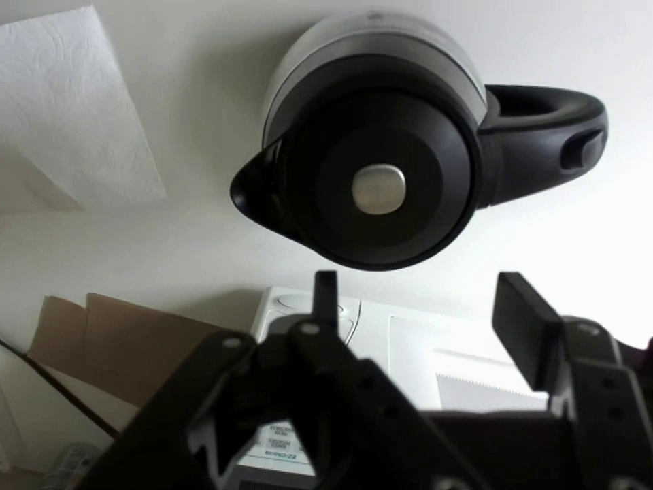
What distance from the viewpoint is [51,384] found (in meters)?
0.63

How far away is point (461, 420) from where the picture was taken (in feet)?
0.31

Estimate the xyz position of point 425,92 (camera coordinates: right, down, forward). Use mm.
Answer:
(46, -71, 232)

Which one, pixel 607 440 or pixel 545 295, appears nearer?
pixel 607 440

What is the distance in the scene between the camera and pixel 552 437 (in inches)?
3.54

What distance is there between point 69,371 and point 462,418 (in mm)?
641

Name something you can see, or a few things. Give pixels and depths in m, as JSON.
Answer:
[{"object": "kettle", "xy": [320, 75], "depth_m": 0.252}]

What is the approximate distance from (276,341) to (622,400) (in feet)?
0.25

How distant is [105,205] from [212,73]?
7.06 inches

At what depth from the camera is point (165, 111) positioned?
47.1 centimetres

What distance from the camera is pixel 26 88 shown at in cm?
43.4

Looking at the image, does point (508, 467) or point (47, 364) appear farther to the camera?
point (47, 364)

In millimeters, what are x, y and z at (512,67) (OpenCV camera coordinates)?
(161, -154, 433)

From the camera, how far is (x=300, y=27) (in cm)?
42.9

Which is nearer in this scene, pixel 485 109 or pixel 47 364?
pixel 485 109

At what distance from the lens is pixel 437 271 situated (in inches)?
20.79

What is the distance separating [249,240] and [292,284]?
0.07m

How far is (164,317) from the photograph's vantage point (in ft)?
1.88
